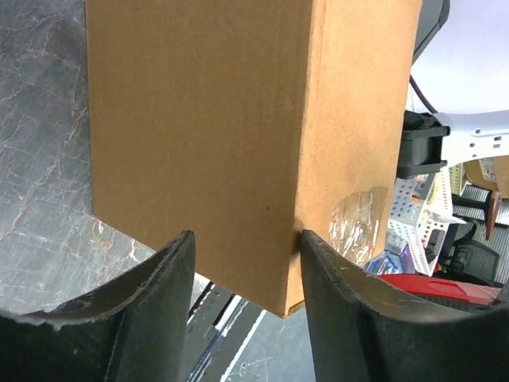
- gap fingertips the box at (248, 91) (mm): 62
